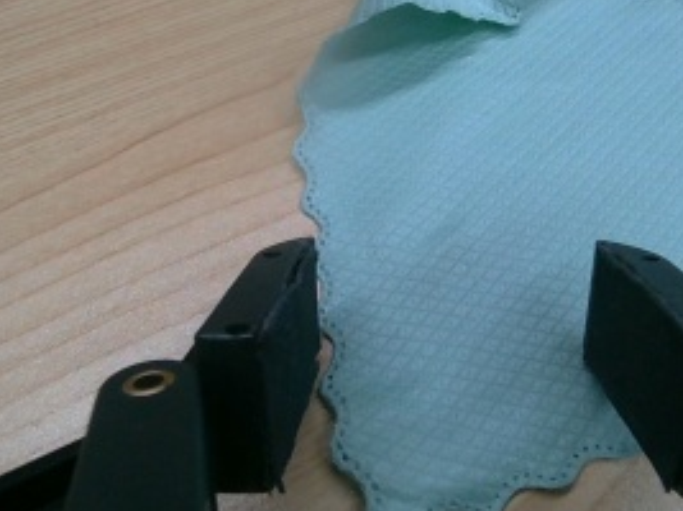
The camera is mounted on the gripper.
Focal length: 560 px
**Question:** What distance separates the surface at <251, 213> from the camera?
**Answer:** 12.7 centimeters

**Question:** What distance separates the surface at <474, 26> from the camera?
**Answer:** 15.5 centimeters

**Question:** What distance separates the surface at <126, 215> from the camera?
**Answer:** 13.0 centimeters

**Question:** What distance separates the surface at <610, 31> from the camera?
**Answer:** 15.0 centimeters

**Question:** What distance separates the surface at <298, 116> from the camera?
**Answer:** 14.2 centimeters

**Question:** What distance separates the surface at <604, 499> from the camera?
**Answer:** 9.1 centimeters

